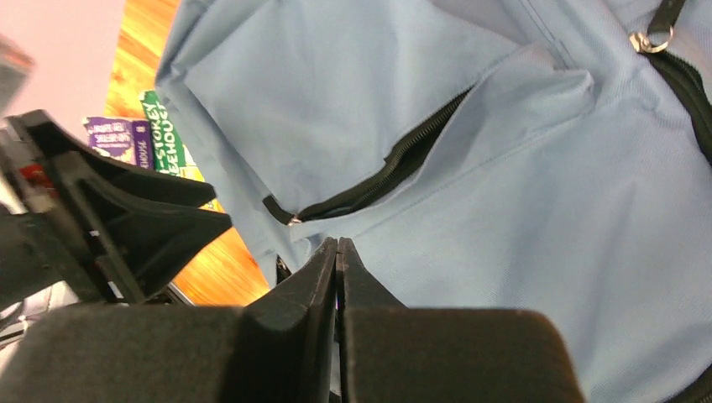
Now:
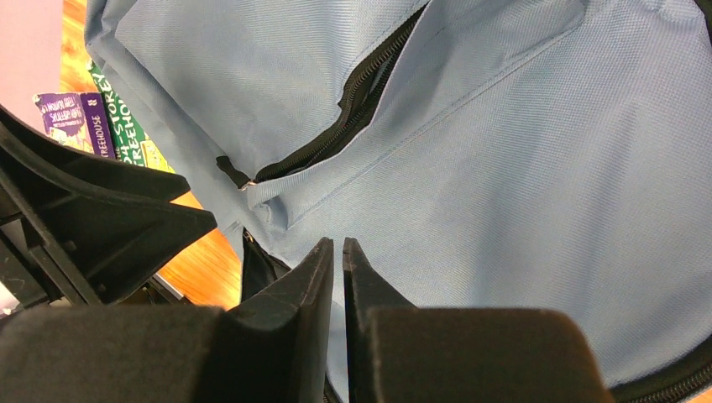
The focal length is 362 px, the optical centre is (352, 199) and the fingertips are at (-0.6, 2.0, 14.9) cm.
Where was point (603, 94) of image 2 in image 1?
[610, 171]
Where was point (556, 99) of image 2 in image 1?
[570, 170]
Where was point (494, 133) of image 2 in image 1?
[517, 193]
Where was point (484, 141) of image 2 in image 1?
[507, 198]
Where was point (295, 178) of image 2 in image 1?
[337, 220]
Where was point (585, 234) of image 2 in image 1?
[593, 288]
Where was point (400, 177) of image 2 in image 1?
[430, 222]
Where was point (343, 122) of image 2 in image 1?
[387, 174]
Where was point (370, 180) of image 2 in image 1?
[402, 223]
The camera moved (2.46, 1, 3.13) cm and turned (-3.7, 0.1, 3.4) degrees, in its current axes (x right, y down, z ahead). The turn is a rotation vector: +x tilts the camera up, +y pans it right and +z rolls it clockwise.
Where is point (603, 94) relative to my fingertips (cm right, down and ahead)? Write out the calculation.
Match in image 1: (610, 171)
Lens distortion: small
With the camera's turn undone = (610, 171) rotated by (3.7, -0.1, -3.4) degrees = (608, 132)
Shift in y = 132 - 94 = 38 px
Pixels from centre = 132 - 199 = -67 px
Depth = (focal length · move down - pixels from centre · move ahead) / shift = (362 · 1 - (-67) · 3.13) / 38 = (362 - (-209.71)) / 38 = 571.71 / 38 = 15.0 cm
Right of the camera = (x - centre x) · depth / focal length = (603 - 352) · 15.0 / 362 = 10.4 cm
Down from the camera = (y - centre y) · depth / focal length = (94 - 199) · 15.0 / 362 = -4.4 cm
Offset = (right, down, depth) - fingertips = (10.4, -4.4, 15.0) - (-0.6, 2.0, 14.9) = (11.0, -6.4, 0.1) cm
If I closed now, would that point be between the fingertips? no
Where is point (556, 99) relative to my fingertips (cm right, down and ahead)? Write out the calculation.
Match in image 1: (570, 170)
Lens distortion: small
With the camera's turn undone = (570, 170) rotated by (3.7, -0.1, -3.4) degrees = (568, 133)
Shift in y = 133 - 99 = 34 px
Pixels from centre = 133 - 199 = -66 px
Depth = (focal length · move down - pixels from centre · move ahead) / shift = (362 · 1 - (-66) · 3.13) / 34 = (362 - (-206.58)) / 34 = 568.58 / 34 = 16.7 cm
Right of the camera = (x - centre x) · depth / focal length = (556 - 352) · 16.7 / 362 = 9.4 cm
Down from the camera = (y - centre y) · depth / focal length = (99 - 199) · 16.7 / 362 = -4.6 cm
Offset = (right, down, depth) - fingertips = (9.4, -4.6, 16.7) - (-0.6, 2.0, 14.9) = (10.0, -6.6, 1.8) cm
If I closed now, would that point be between the fingertips? no
